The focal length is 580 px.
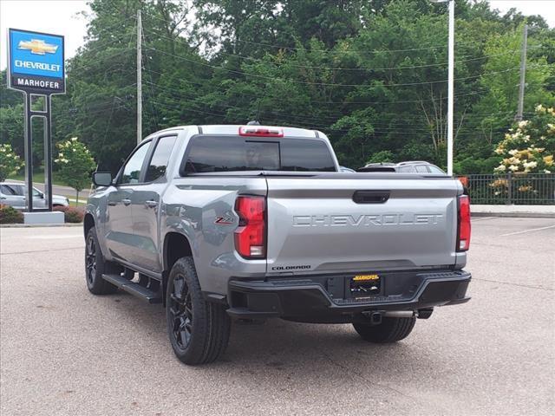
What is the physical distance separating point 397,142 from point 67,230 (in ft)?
97.8

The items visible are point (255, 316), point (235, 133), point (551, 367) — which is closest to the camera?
point (255, 316)

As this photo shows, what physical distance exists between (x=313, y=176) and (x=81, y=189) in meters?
34.8

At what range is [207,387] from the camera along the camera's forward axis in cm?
428

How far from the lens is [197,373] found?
4.57m

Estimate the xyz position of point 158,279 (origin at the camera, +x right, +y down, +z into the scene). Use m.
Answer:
(-1.13, 0.68, 5.55)

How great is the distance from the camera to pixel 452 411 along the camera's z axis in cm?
386

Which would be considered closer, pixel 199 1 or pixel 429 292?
pixel 429 292

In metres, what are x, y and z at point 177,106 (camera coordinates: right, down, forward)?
(-9.17, -9.33, 53.44)

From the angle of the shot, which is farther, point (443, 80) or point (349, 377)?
point (443, 80)

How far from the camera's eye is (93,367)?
4781 mm

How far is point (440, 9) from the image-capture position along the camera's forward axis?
177ft

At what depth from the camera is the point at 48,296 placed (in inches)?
301

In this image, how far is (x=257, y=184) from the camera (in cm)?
396

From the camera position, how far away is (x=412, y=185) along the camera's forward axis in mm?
4375

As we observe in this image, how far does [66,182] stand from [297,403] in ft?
114

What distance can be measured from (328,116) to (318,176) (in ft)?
140

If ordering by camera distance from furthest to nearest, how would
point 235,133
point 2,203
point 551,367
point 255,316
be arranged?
point 2,203
point 235,133
point 551,367
point 255,316

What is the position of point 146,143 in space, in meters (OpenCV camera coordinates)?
(-1.46, -0.72, 6.52)

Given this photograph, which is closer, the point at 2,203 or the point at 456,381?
the point at 456,381

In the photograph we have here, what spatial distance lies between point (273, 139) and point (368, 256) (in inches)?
81.8

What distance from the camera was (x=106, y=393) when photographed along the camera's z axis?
4199mm

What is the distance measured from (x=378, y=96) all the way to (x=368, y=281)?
41.3 metres
